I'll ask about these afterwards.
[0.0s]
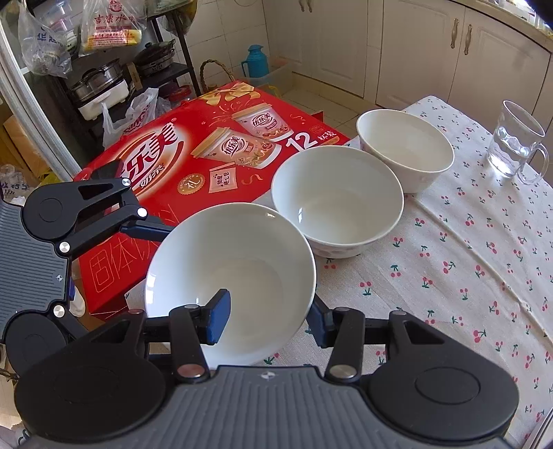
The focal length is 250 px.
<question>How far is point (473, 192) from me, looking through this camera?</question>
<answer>approx. 24.1 centimetres</answer>
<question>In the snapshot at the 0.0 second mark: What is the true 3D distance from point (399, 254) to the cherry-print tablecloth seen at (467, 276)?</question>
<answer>approx. 7.8 centimetres</answer>
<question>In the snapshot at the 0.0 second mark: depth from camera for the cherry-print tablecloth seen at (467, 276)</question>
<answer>approx. 19.1 centimetres</answer>
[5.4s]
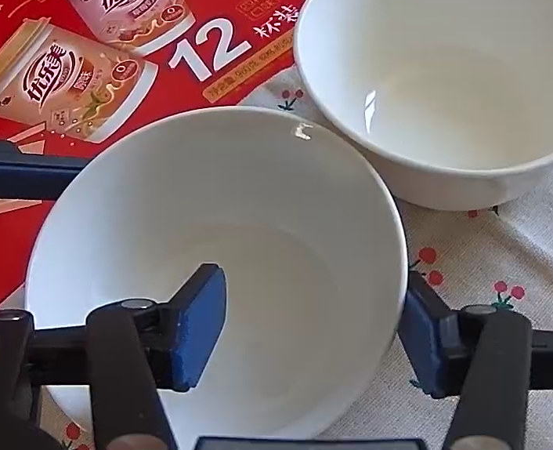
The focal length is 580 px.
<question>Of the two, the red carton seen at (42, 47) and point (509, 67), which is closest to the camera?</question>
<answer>point (509, 67)</answer>
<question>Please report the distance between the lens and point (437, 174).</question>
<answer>approx. 15.1 centimetres</answer>
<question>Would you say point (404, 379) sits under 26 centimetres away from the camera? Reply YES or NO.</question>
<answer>YES</answer>
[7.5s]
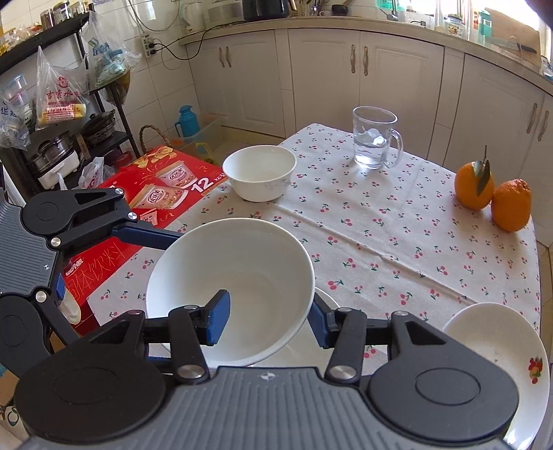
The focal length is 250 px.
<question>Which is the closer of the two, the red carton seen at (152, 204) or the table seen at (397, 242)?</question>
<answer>the table</answer>
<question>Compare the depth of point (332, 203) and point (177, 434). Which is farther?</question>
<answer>point (332, 203)</answer>
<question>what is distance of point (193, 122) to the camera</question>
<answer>approx. 150.4 centimetres</answer>
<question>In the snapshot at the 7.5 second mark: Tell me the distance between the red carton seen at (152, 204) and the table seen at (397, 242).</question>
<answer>approx. 43.4 centimetres</answer>
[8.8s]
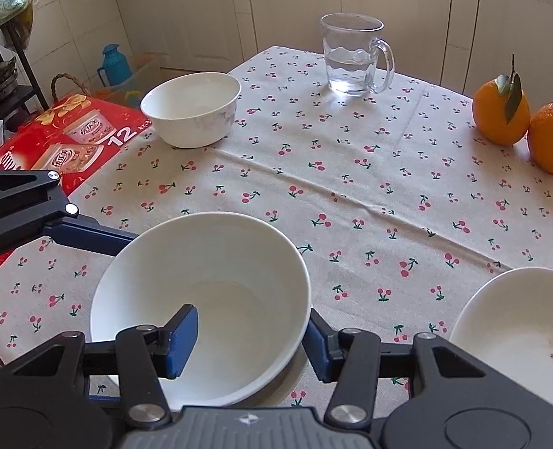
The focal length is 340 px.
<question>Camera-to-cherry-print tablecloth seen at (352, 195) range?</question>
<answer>approx. 30.1 centimetres</answer>
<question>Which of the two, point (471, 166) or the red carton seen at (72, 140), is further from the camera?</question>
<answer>the red carton seen at (72, 140)</answer>
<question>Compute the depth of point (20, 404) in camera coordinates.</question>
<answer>approx. 4.5 centimetres</answer>
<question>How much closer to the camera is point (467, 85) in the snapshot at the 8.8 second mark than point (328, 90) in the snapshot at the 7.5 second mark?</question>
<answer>14.3 centimetres</answer>
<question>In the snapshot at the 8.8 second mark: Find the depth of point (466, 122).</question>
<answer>approx. 38.0 centimetres</answer>
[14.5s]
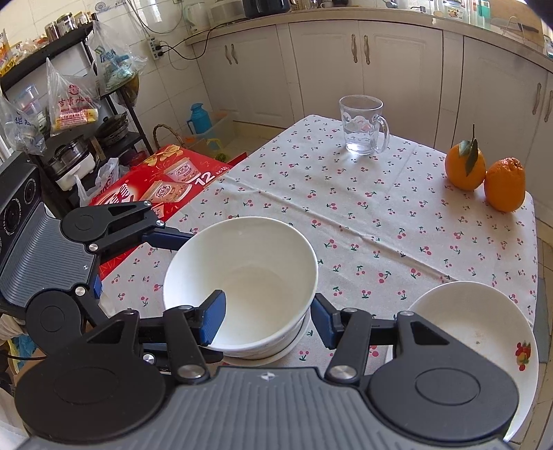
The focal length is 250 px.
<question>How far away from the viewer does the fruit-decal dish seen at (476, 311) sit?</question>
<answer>approx. 19.9 centimetres</answer>
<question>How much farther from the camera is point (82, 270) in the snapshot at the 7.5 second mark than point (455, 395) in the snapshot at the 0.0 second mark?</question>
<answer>33.0 centimetres</answer>
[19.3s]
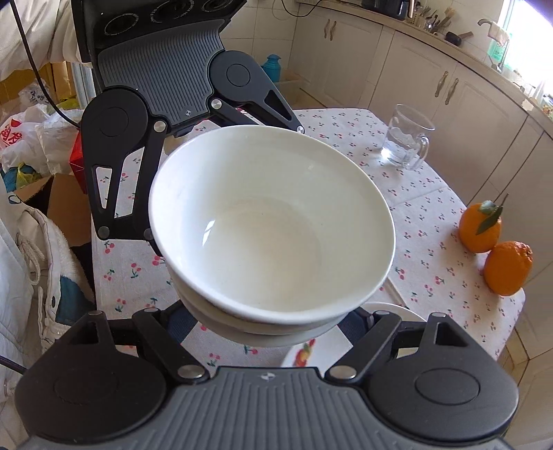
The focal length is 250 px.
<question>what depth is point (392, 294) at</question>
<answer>approx. 26.0 centimetres</answer>
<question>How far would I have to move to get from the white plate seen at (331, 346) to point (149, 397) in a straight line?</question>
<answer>approx. 19.0 centimetres</answer>
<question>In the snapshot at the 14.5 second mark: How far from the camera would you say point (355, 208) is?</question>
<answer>approx. 35.6 centimetres</answer>
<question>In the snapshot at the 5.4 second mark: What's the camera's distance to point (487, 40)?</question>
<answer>approx. 21.4 centimetres</answer>
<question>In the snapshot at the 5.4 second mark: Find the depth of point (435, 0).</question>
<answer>approx. 20.9 centimetres</answer>
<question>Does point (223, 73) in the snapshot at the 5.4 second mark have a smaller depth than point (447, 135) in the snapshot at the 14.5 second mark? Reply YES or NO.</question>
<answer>YES</answer>
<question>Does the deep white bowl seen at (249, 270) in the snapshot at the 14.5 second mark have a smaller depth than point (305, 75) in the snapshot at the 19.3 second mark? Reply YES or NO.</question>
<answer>YES</answer>
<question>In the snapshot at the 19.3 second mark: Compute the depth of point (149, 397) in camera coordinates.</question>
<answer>approx. 4.4 centimetres</answer>
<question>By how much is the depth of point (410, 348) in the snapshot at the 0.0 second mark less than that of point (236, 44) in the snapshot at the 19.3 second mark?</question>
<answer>131.4 centimetres</answer>
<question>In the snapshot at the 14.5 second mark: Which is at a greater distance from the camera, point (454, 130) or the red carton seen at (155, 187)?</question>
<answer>point (454, 130)</answer>
